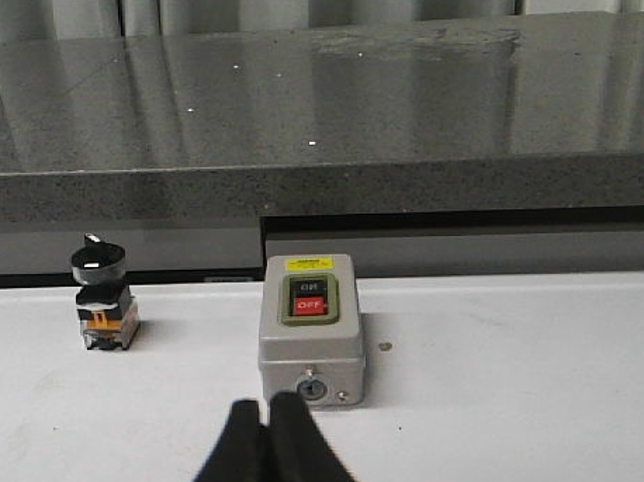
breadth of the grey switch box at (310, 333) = 5.6 cm
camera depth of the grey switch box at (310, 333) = 37.7 cm
